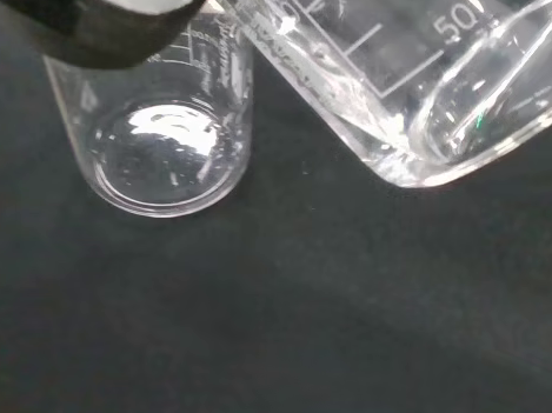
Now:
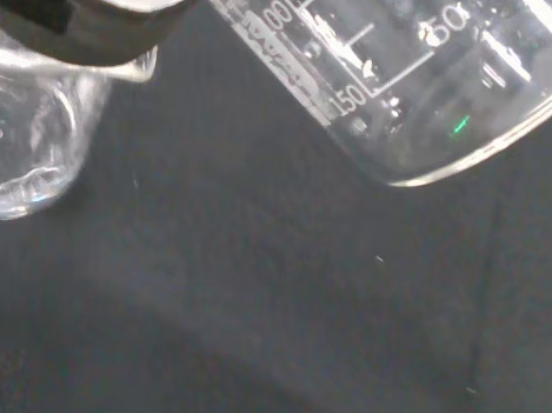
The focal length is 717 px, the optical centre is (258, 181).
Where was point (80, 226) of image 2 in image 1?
[256, 217]
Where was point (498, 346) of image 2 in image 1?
out of view
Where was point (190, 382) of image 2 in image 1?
[389, 361]
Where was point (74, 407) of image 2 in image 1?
[268, 390]
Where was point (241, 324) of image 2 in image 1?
[440, 297]
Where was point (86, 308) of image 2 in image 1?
[270, 293]
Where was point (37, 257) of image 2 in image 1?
[217, 249]
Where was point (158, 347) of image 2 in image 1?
[349, 326]
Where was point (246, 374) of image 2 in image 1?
[454, 349]
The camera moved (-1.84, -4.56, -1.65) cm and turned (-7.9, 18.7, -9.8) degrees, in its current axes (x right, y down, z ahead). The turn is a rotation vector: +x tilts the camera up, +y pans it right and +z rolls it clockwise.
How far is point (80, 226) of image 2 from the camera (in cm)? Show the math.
Match in image 1: (256, 217)
Lens distortion: small
Corrected for the turn = (256, 217) rotated by (7.9, -18.7, 9.8) degrees = (16, 95)
Disparity in y = 95 − 226 = -131 px
Pixels from centre = 95 − 181 = -86 px
Depth = (focal length × move down − pixels from centre × move ahead) ÷ disparity = (717 × (-4.56) − (-86) × (-1.65)) ÷ (-131) = (-3269.52 − 141.9) ÷ (-131) = -3411.42 ÷ (-131) = 26.0 cm
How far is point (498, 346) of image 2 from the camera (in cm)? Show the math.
Match in image 1: out of view, so can't triangulate
Estimated depth ≈ 30.8 cm
